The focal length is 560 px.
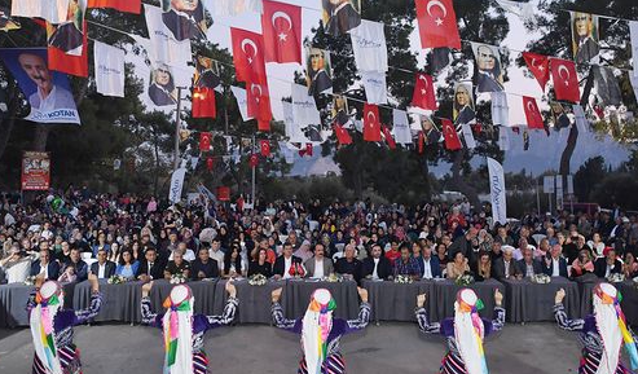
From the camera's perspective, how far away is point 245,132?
42.3 m

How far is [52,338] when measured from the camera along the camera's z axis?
5.68 m

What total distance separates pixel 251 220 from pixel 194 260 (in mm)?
9081

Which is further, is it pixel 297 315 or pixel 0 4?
pixel 0 4

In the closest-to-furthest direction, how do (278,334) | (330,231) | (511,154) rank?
(278,334) → (330,231) → (511,154)

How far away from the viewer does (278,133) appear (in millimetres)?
44382

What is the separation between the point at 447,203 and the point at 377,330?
31155 mm

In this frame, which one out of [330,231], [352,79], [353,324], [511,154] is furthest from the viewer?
[511,154]

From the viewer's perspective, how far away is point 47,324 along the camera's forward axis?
5.64 meters

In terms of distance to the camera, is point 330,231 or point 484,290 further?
point 330,231

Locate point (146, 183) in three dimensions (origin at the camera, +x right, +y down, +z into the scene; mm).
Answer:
(-16067, -354, 51765)

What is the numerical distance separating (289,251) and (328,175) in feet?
144

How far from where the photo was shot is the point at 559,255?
36.6 ft

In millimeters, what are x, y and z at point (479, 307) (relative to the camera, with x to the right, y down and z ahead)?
(1626, 1221, 5621)

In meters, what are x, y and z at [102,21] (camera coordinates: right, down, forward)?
(-10.59, -8.11, 27.31)

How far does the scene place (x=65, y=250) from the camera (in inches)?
470

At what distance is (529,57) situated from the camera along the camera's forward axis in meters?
15.0

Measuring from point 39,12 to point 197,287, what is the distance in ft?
18.5

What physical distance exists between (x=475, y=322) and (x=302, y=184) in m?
50.6

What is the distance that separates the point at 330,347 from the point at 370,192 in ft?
155

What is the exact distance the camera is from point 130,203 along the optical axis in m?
30.2

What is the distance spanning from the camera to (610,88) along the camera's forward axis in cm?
1612

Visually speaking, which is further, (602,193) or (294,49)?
(602,193)
